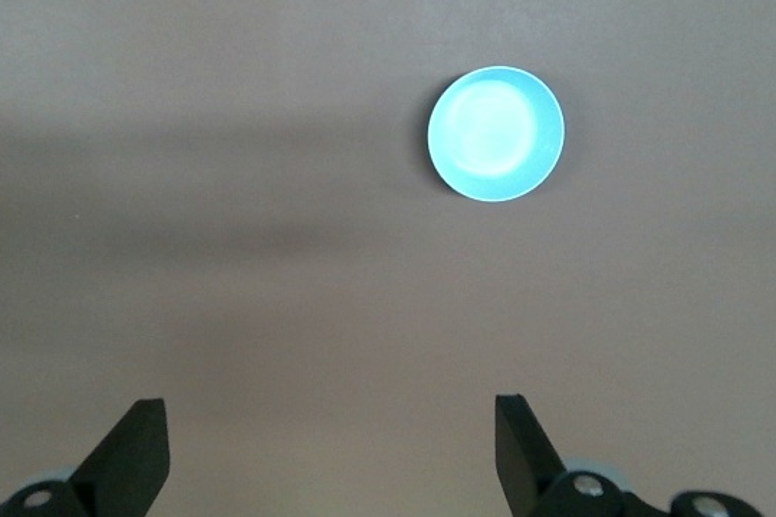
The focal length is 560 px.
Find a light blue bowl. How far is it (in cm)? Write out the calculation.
Position in the image: (496, 135)
Edges: (427, 134), (564, 134)
Apparent size = 564 − 427 = 137 px
Real size ≈ 12.3 cm
Depth = focal length × real size ÷ apparent size = 560 × 12.3 ÷ 137 = 50.3 cm
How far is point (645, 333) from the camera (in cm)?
57.6
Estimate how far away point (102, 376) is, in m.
0.611
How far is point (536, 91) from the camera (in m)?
0.499
